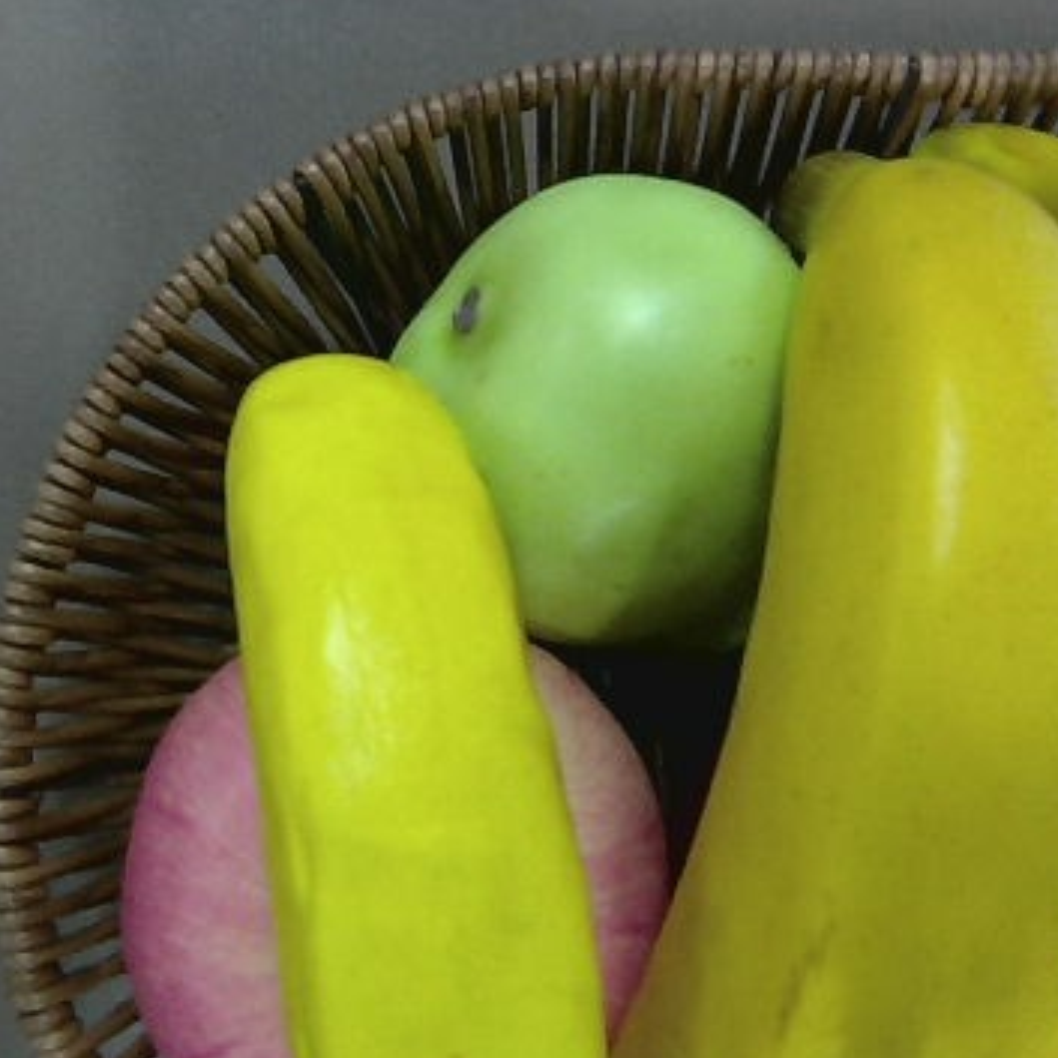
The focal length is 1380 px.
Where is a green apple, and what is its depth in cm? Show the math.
Location: (603, 337)
Endpoints: (554, 640), (612, 176)
Apparent size = sqrt((612 - 554)**2 + (640 - 176)**2) = 468 px
Real size ~ 6.8 cm
Distance = focal length * real size / apparent size = 1380 * 6.8 / 468 = 20.1 cm
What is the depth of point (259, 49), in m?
0.27
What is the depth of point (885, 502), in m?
0.15
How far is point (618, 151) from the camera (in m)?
0.23
